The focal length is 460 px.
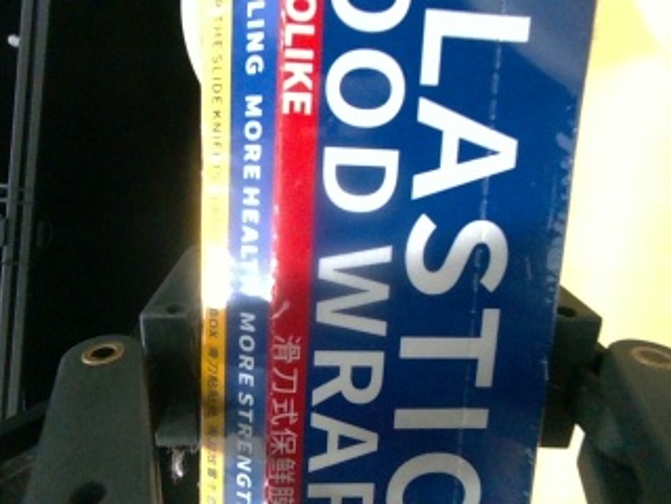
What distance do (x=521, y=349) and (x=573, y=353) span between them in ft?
0.04

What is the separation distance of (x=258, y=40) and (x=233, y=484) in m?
0.07

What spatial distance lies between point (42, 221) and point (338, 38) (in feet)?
2.65

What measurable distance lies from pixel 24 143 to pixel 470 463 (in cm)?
82.6

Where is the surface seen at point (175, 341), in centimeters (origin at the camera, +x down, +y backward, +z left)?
(1.5, -7.5, 2.7)

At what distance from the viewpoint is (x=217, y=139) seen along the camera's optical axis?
0.07 m

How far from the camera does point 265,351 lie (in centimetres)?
7.1

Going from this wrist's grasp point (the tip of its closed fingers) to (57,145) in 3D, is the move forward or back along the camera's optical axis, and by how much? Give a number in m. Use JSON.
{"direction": "forward", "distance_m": 0.599}

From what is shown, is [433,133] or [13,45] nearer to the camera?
[433,133]

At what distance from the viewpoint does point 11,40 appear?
681 mm

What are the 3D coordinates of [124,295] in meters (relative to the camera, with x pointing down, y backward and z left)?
(0.077, -0.787, 0.377)

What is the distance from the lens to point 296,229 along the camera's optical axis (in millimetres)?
68

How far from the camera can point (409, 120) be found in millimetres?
67

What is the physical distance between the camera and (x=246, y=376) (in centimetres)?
7.2

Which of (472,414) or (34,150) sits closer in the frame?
(472,414)

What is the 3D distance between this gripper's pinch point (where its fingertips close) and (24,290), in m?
0.77

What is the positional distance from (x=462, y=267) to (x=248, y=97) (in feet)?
0.13

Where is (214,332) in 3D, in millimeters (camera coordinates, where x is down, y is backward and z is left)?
(13, -71, 19)

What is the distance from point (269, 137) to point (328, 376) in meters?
0.04

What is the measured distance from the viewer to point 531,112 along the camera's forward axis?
0.07 metres

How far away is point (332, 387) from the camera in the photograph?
0.07 meters

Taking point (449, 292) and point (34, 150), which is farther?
point (34, 150)

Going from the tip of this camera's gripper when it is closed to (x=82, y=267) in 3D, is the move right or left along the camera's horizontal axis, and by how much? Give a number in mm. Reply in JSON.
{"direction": "left", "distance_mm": 433}

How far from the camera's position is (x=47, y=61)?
69.5cm

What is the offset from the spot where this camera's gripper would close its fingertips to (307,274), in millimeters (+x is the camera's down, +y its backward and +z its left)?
(-3, 43, 5)
